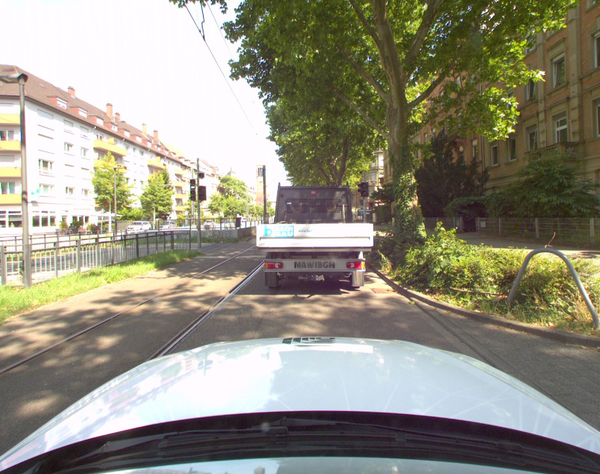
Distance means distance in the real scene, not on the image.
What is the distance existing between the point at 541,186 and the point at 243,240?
52.0ft

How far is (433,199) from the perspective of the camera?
24043 mm

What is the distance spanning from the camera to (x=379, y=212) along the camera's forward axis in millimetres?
39854

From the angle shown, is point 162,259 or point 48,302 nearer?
point 48,302

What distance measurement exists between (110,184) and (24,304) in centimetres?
3520

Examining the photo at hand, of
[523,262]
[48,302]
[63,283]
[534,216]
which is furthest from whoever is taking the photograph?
[534,216]

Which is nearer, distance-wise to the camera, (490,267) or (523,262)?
(523,262)

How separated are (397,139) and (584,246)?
23.7 feet

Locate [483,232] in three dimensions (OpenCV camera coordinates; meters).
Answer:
(9.89, -0.27, 17.30)

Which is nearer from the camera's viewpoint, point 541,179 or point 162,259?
point 162,259

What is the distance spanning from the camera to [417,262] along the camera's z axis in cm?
675

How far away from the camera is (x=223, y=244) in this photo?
59.9 feet

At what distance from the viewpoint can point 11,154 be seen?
35379mm

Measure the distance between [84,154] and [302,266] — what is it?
51.9 meters

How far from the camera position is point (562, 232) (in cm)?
1408

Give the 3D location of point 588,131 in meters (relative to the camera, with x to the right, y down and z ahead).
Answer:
(15.56, -5.60, 16.87)

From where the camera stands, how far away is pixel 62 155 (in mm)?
41047

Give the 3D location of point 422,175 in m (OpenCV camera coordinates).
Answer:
(10.06, -5.02, 26.09)

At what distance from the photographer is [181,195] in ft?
253

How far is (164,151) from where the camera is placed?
71361 millimetres

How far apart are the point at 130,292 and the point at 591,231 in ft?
44.5

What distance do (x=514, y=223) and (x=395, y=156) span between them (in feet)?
29.8

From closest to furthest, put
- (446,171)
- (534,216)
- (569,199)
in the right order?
(569,199), (534,216), (446,171)
